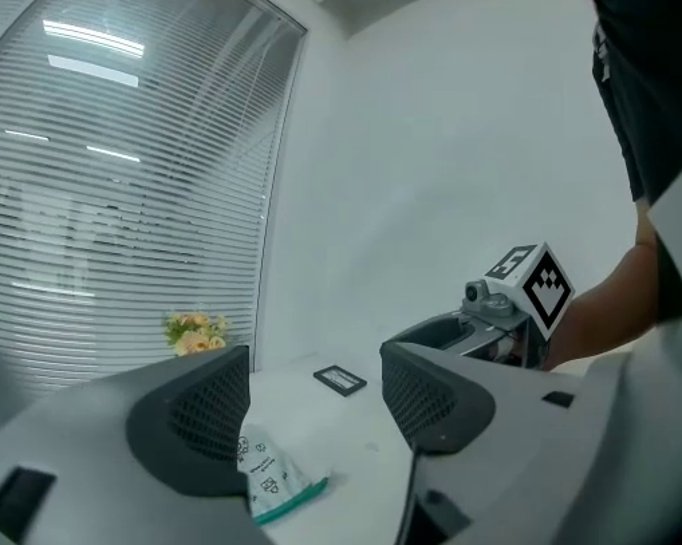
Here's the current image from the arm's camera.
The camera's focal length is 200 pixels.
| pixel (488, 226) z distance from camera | 511 mm. |
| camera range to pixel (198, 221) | 504 mm. |
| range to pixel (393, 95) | 657 mm. |
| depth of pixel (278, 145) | 645 mm. |
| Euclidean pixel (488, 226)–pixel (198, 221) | 852 mm. |
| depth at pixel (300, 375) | 716 mm. |
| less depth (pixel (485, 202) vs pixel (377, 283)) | Pixel (485, 202). |
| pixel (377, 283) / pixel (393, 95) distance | 790 mm. |
